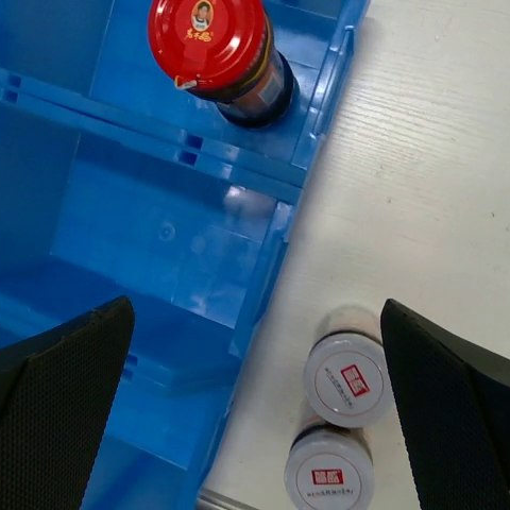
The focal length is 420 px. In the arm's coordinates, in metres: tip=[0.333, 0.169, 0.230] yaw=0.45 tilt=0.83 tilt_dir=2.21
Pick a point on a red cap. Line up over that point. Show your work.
Red cap: pixel (205, 41)
Spot straight below the gripper: (317, 263)
Gap right in the image: about -0.047 m
Gap up in the image: about 0.128 m
Image right, in the arm's axes = (cos(yaw), sin(yaw)) = (cos(0.45), sin(0.45)) = (0.900, 0.435)
Image up, in the arm's axes = (-sin(yaw), cos(yaw)) = (-0.435, 0.900)
Move = gap right * image right + gap up * image up = -0.047 * (0.900, 0.435) + 0.128 * (-0.435, 0.900) = (-0.098, 0.095) m
New position = tip + move = (0.333, 0.169) + (-0.098, 0.095) = (0.235, 0.264) m
Length of the move = sqrt((-0.098)^2 + 0.095^2) = 0.136 m
Lined up to begin with (within 0.02 m)? 0.136 >= 0.02, so no
